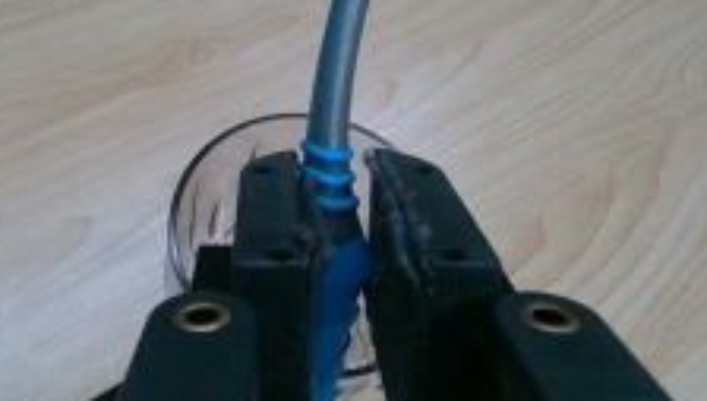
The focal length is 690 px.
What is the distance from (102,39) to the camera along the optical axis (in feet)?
1.03

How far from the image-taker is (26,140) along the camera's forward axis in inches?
10.97

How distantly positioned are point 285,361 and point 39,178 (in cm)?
23.1

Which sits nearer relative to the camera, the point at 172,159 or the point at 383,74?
the point at 172,159

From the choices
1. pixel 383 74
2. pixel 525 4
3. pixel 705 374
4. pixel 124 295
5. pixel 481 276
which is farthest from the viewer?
pixel 525 4

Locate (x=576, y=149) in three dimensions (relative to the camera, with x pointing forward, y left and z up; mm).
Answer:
(362, -111, 26)

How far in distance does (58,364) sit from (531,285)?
0.656ft

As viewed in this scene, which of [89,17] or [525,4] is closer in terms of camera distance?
[89,17]

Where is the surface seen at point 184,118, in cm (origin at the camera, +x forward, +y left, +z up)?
(30.8, 7.8, 3.8)

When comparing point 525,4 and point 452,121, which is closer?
point 452,121

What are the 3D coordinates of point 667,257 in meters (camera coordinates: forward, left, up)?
(0.345, -0.147, -0.026)

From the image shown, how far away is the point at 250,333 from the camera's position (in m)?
0.07

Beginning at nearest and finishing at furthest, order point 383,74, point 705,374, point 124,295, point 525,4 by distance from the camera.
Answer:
point 124,295 < point 705,374 < point 383,74 < point 525,4

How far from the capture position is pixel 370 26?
0.37 meters

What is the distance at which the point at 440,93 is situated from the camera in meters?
0.36

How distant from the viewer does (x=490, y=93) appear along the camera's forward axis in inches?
14.43

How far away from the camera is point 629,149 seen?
372 mm

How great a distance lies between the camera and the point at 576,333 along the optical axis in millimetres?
73

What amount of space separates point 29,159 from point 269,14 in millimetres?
145

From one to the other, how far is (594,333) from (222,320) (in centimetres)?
3.8

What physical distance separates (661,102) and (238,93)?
236 mm

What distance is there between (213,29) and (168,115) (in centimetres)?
5.8

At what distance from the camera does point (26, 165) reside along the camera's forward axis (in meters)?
0.27
